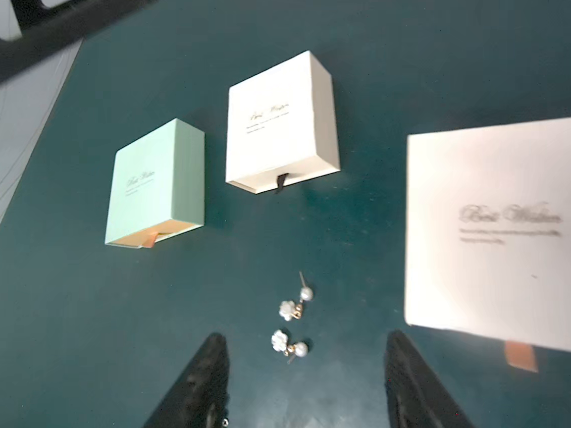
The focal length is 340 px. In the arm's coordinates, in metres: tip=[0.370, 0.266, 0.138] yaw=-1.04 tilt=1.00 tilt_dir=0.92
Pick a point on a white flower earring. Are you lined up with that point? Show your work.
White flower earring: at (290, 309)
Spot straight below the gripper: (409, 344)
Gap right in the picture ≈ -0.078 m
Gap up in the picture ≈ 0.019 m
Picture right, in the arm's axes = (cos(yaw), sin(yaw)) = (cos(-1.04), sin(-1.04)) = (0.506, -0.862)
Picture up, in the arm's axes = (-sin(yaw), cos(yaw)) = (0.862, 0.506)
Move = gap right × picture right + gap up × picture up = -0.078 × (0.506, -0.862) + 0.019 × (0.862, 0.506) = (-0.023, 0.077) m
Target = tip + move = (0.370, 0.266) + (-0.023, 0.077) = (0.347, 0.343) m
Length of the move = √((-0.023)² + 0.077²) = 0.080 m
Lined up (within 0.02 m)? 0.080 ≥ 0.02, so no
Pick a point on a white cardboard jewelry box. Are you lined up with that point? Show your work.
White cardboard jewelry box: at (280, 105)
Spot straight below the gripper: (409, 344)
Gap right in the picture ≈ -0.064 m
Gap up in the picture ≈ 0.150 m
Picture right, in the arm's axes = (cos(yaw), sin(yaw)) = (cos(-1.04), sin(-1.04)) = (0.506, -0.862)
Picture up, in the arm's axes = (-sin(yaw), cos(yaw)) = (0.862, 0.506)
Move = gap right × picture right + gap up × picture up = -0.064 × (0.506, -0.862) + 0.150 × (0.862, 0.506) = (0.097, 0.131) m
Target = tip + move = (0.370, 0.266) + (0.097, 0.131) = (0.467, 0.397) m
Length of the move = √(0.097² + 0.131²) = 0.163 m
Lined up (within 0.02 m)? 0.163 ≥ 0.02, so no
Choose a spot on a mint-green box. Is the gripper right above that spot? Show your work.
Mint-green box: at (155, 208)
Spot straight below the gripper: (409, 344)
Gap right in the picture ≈ -0.193 m
Gap up in the picture ≈ 0.096 m
Picture right, in the arm's axes = (cos(yaw), sin(yaw)) = (cos(-1.04), sin(-1.04)) = (0.506, -0.862)
Picture up, in the arm's axes = (-sin(yaw), cos(yaw)) = (0.862, 0.506)
Move = gap right × picture right + gap up × picture up = -0.193 × (0.506, -0.862) + 0.096 × (0.862, 0.506) = (-0.015, 0.215) m
Target = tip + move = (0.370, 0.266) + (-0.015, 0.215) = (0.355, 0.481) m
Length of the move = √((-0.015)² + 0.215²) = 0.216 m
Lined up (within 0.02 m)? 0.216 ≥ 0.02, so no
